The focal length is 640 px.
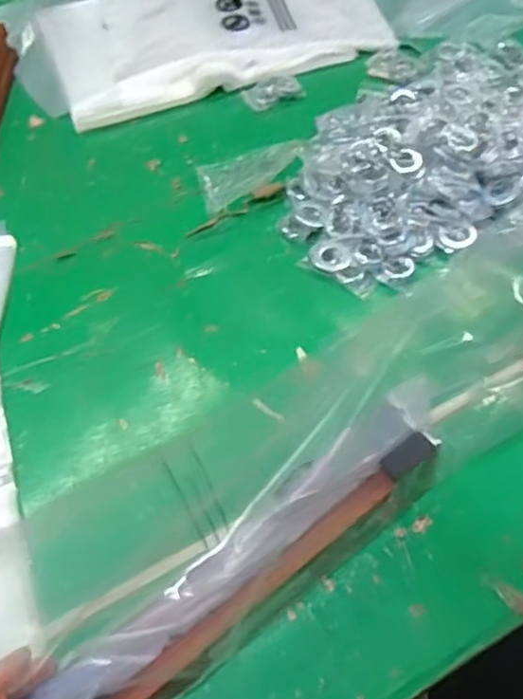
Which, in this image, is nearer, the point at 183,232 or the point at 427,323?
the point at 427,323

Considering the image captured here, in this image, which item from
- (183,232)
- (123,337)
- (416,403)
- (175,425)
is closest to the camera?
(416,403)

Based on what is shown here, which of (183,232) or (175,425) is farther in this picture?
(183,232)

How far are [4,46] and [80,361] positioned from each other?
43.8 centimetres

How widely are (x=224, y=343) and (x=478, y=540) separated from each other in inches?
10.18

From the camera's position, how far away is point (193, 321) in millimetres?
576

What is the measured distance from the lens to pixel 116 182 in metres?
0.671

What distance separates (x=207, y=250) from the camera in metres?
0.613

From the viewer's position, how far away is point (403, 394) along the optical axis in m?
0.428

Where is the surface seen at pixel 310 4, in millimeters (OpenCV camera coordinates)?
(60, -420, 794)

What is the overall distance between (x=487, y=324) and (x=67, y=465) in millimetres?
365

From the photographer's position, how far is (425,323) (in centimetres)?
54.5

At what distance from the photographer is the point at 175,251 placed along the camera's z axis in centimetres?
61.5

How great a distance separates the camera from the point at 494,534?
0.453 metres

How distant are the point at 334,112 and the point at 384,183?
0.461ft

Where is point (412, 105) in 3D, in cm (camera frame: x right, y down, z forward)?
(15.6, -25.1, 66.5)

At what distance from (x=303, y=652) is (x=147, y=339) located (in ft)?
0.941

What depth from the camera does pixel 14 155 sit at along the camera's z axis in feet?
2.304

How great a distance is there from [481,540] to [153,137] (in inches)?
20.67

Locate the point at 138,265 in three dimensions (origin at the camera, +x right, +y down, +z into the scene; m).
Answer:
(-0.115, -0.079, 0.611)

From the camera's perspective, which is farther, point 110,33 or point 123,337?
point 110,33

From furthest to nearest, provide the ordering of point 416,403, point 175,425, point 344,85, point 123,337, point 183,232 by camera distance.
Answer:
point 344,85
point 183,232
point 123,337
point 175,425
point 416,403

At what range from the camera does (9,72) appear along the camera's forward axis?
76.7 centimetres
